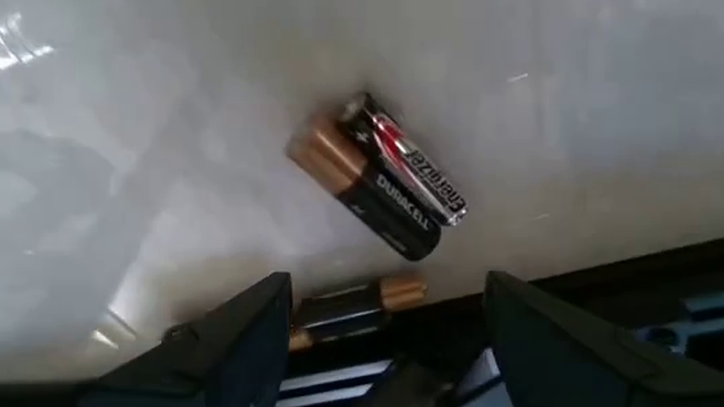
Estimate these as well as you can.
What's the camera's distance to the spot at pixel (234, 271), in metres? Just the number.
0.155
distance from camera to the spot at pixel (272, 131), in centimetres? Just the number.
12.0
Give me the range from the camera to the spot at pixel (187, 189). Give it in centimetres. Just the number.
13.3
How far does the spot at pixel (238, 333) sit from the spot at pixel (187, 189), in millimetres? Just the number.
77
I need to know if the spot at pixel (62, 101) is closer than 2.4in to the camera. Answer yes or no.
no
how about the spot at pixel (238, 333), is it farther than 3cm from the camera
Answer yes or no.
yes
